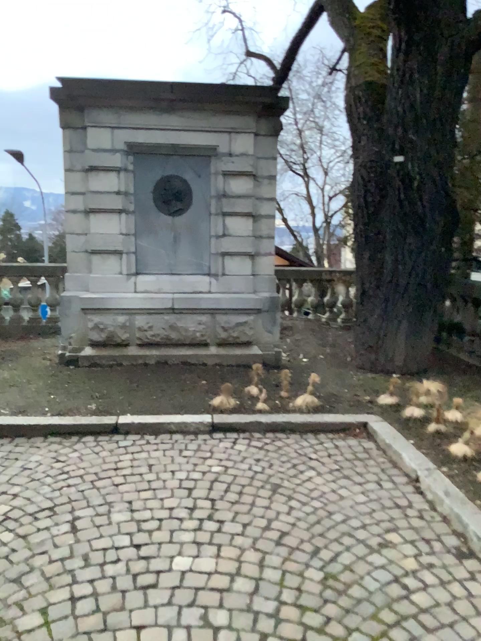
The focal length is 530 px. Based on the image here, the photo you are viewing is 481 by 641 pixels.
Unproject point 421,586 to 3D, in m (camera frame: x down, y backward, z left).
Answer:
(1.21, -2.34, -0.80)

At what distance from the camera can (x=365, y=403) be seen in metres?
4.41

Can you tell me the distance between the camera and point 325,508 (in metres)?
2.98

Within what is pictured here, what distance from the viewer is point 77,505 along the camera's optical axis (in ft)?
9.53

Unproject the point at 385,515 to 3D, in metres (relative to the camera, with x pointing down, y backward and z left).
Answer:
(1.12, -2.93, -0.81)

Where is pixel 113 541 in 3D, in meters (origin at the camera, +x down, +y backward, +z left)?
(1.11, -2.58, 0.62)

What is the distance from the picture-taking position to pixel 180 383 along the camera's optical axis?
4.79 meters

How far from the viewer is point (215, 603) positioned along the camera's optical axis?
7.17 ft

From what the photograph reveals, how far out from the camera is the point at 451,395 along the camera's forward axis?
418 cm

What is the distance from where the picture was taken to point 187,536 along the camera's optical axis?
263 cm

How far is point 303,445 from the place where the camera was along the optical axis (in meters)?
3.83

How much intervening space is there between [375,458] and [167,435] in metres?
1.50

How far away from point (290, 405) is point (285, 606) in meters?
2.29

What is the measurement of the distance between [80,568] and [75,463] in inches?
45.4

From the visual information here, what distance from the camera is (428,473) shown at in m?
3.18

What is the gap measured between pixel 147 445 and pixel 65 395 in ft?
3.53

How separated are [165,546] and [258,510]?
0.58 m

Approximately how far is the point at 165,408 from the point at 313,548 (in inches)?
79.4
